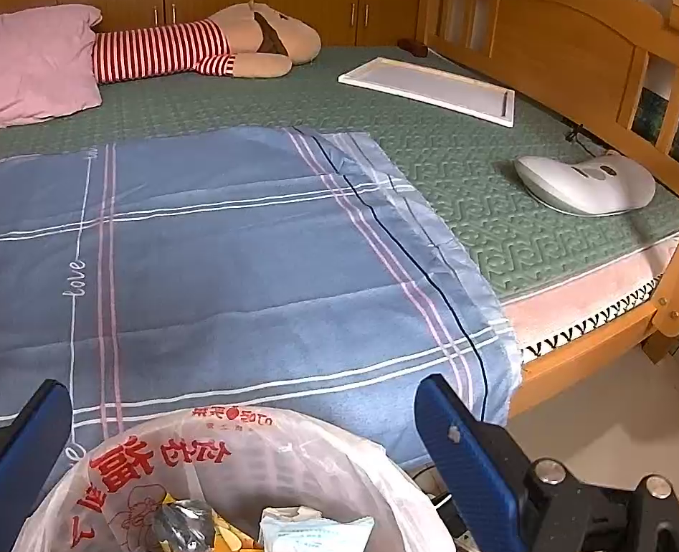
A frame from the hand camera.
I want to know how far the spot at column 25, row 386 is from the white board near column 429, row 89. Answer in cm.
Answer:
Around 122.0 centimetres
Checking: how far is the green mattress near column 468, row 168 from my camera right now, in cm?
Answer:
Around 80.3 centimetres
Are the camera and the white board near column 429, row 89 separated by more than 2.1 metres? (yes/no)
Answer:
No
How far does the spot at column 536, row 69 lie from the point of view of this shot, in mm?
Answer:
Around 1227 millimetres
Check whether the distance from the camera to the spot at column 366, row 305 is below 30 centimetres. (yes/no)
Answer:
No
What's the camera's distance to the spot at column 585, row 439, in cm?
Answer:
Around 80.0 centimetres
